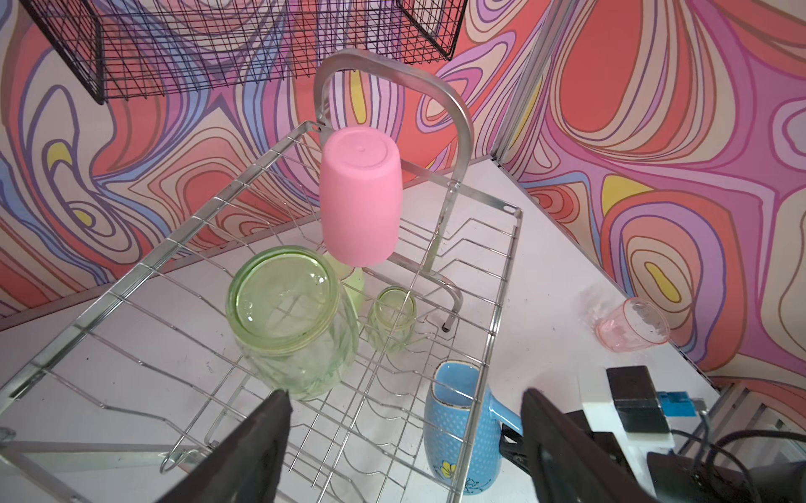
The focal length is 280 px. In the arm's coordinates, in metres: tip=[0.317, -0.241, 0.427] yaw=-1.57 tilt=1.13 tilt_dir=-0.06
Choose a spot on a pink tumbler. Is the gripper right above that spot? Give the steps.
Pink tumbler: pixel (359, 177)
Going straight down, the gripper lands at: (366, 464)
Offset right in the picture: about -0.028 m
Offset up in the picture: about 0.147 m
Picture right, in the arm's axes = (cos(yaw), sin(yaw)) = (cos(-1.57), sin(-1.57)) = (0.001, -1.000)
Picture up, in the arm's axes = (-sin(yaw), cos(yaw)) = (1.000, 0.001)
Move = offset right * picture right + offset up * picture up = -0.028 * (0.001, -1.000) + 0.147 * (1.000, 0.001) = (0.147, 0.028) m
Target = tip + move = (0.317, -0.241) + (0.147, 0.028) = (0.464, -0.213) m
Distance to move = sqrt(0.147^2 + 0.028^2) = 0.150 m
Lined up (within 0.02 m)? 0.150 >= 0.02, so no
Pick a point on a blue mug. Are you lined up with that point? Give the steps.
Blue mug: pixel (457, 374)
Going straight down, the gripper lands at: (366, 464)
Offset right in the picture: about 0.077 m
Offset up in the picture: about 0.059 m
Picture right, in the arm's axes = (cos(yaw), sin(yaw)) = (cos(-1.57), sin(-1.57)) = (0.001, -1.000)
Picture up, in the arm's axes = (-sin(yaw), cos(yaw)) = (1.000, 0.001)
Move = offset right * picture right + offset up * picture up = 0.077 * (0.001, -1.000) + 0.059 * (1.000, 0.001) = (0.059, -0.077) m
Target = tip + move = (0.317, -0.241) + (0.059, -0.077) = (0.376, -0.318) m
Distance to move = sqrt(0.059^2 + (-0.077)^2) = 0.097 m
Lined up (within 0.02 m)? 0.097 >= 0.02, so no
